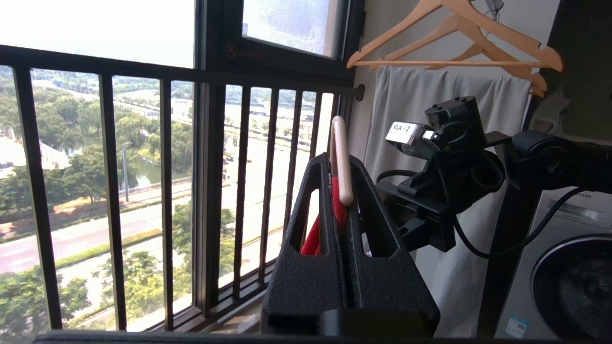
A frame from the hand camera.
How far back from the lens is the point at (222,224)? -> Around 103.8 cm.
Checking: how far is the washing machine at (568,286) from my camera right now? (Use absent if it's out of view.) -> Around 124.5 cm.
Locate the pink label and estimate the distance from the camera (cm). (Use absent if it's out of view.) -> absent
